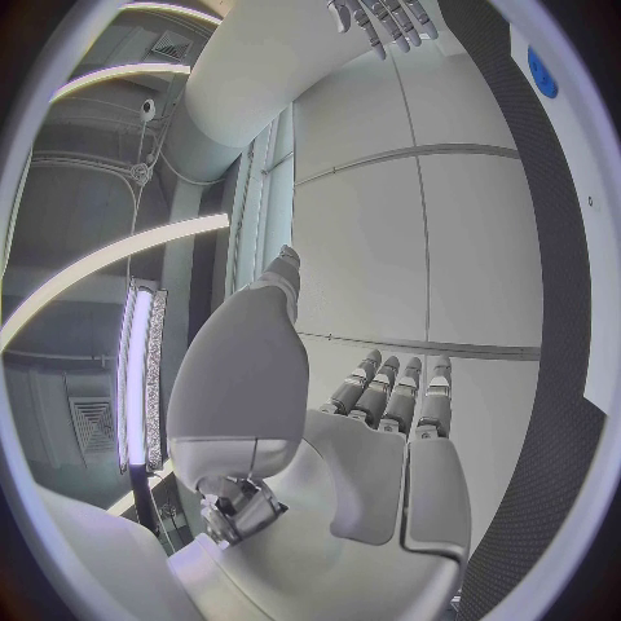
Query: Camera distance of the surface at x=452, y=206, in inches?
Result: 25.9 inches.
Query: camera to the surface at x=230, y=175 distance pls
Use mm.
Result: 1367 millimeters.
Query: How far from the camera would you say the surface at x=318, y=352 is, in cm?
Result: 108.5 centimeters.
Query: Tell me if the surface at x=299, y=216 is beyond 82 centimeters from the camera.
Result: Yes.
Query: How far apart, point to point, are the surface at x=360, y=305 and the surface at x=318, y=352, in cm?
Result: 34.8 centimeters.
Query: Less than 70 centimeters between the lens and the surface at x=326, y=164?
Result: No.
